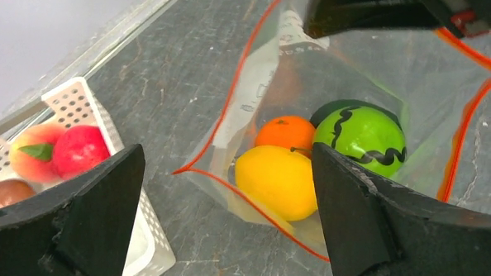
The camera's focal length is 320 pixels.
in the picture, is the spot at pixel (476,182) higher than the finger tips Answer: no
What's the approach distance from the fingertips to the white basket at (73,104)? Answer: around 22.9 cm
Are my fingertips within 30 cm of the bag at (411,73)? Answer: no
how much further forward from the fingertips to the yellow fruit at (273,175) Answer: around 5.2 cm
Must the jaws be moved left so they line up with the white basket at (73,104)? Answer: yes
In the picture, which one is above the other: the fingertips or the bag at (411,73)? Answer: the bag at (411,73)
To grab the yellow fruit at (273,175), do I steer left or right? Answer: right
